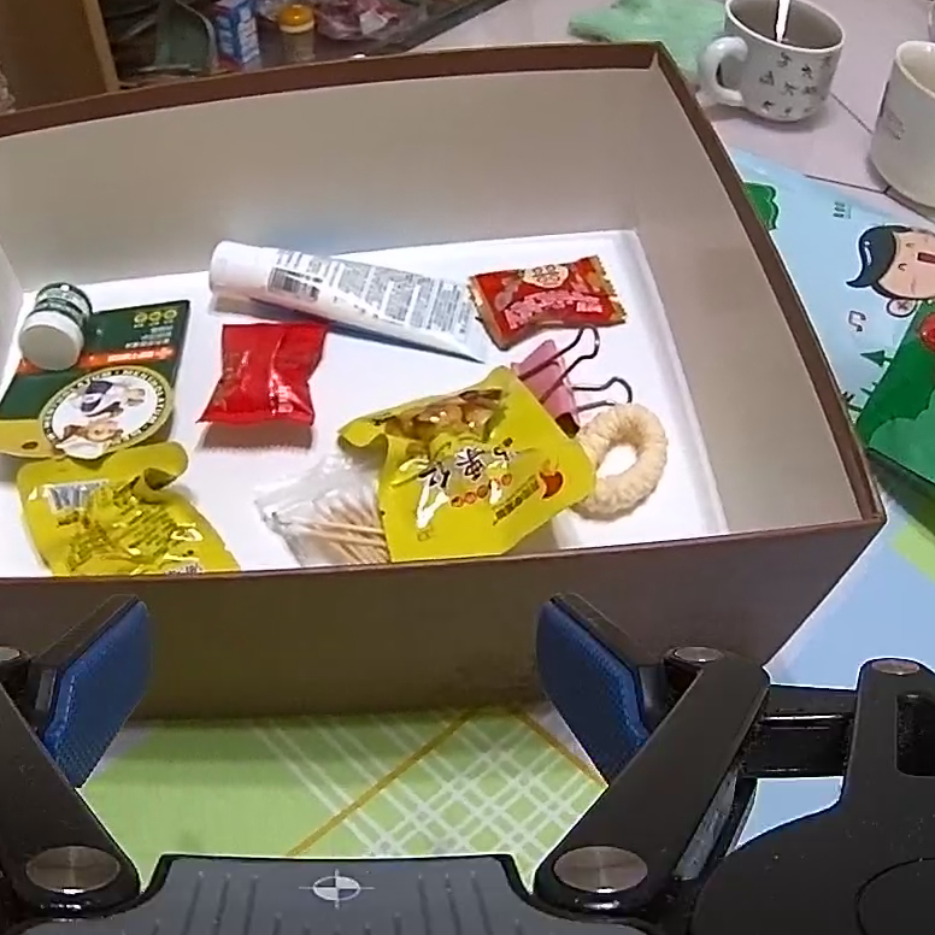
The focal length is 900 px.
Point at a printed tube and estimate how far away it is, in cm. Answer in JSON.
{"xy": [351, 290], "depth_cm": 42.5}
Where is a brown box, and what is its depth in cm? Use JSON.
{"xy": [327, 646], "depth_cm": 26.7}
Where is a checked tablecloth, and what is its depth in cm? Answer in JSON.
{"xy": [339, 778], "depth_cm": 30.7}
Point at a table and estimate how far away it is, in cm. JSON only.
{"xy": [929, 598], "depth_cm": 32.0}
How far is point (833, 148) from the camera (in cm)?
52.2
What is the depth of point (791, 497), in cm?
28.0
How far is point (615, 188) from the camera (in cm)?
42.9
